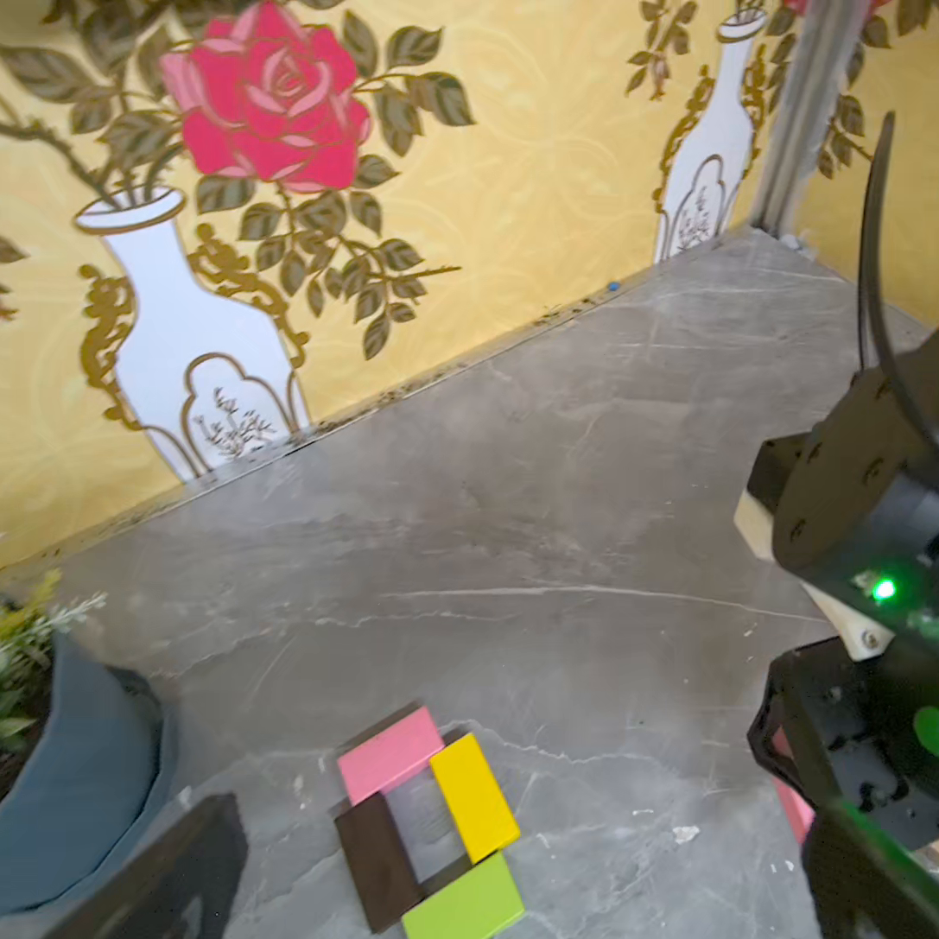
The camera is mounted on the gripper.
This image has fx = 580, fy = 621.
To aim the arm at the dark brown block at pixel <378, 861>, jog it 2.9 inches to the left and 8.8 inches down.
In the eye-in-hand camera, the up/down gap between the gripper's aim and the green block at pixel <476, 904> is 9.1 inches down.
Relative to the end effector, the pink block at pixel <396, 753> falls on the left.
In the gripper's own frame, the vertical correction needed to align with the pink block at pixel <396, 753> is 7.9 inches down.
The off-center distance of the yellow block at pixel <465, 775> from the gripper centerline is 1.1 inches to the left.
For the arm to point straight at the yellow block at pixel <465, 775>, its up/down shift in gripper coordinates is 8.0 inches down.
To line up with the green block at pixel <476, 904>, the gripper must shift left.
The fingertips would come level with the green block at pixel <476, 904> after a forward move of 4.8 inches.
